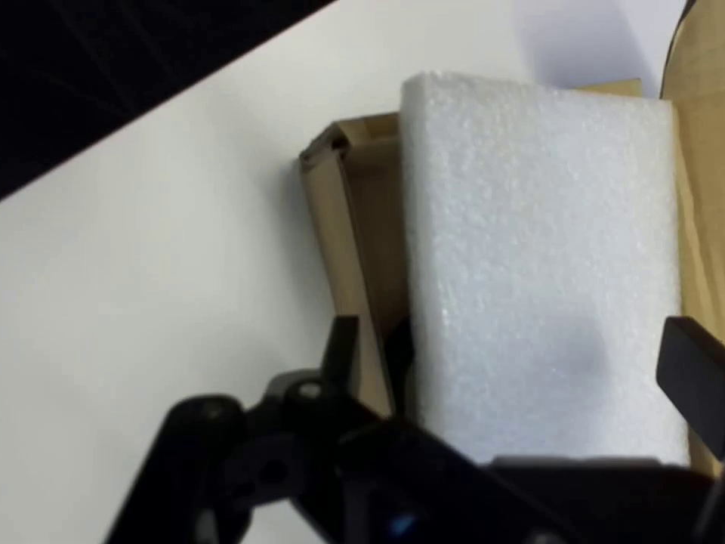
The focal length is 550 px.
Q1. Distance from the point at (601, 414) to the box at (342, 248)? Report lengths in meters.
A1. 0.104 m

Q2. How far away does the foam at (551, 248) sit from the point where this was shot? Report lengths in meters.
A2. 0.175 m

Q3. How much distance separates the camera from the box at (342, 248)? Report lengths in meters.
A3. 0.176 m

